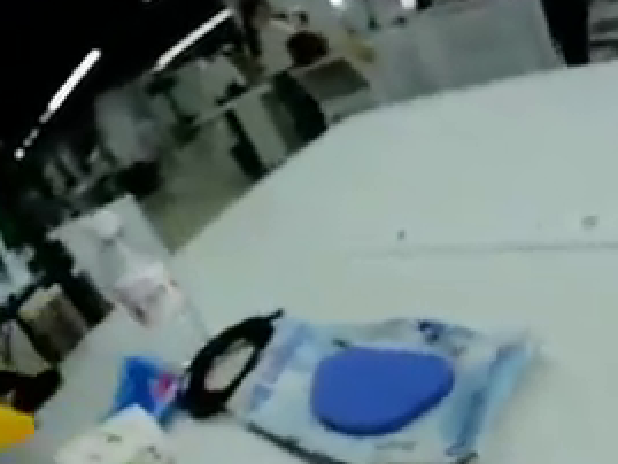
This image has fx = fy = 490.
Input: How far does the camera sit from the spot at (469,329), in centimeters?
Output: 32.9
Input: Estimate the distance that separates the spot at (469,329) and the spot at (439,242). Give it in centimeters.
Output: 14.2
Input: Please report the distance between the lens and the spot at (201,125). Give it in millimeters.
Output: 4708
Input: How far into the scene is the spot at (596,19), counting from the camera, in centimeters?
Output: 227.0
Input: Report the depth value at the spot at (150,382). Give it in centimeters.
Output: 43.7
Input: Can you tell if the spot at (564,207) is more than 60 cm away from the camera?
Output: No.
